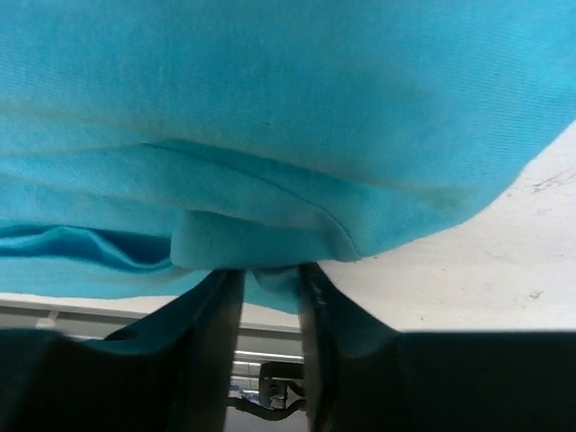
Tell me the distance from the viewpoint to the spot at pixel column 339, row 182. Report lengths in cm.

10.2 cm

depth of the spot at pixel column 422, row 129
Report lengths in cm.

8.6 cm

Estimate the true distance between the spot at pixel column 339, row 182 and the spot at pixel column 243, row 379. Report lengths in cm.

20.6 cm

